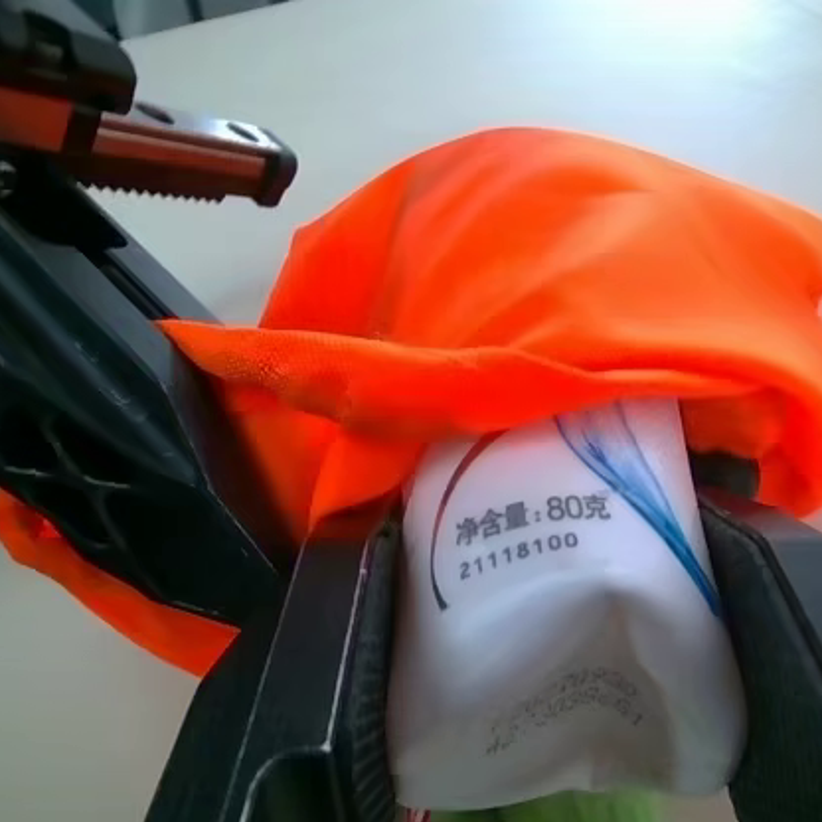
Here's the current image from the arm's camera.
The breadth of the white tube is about 32 mm.
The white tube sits 70 mm from the camera.
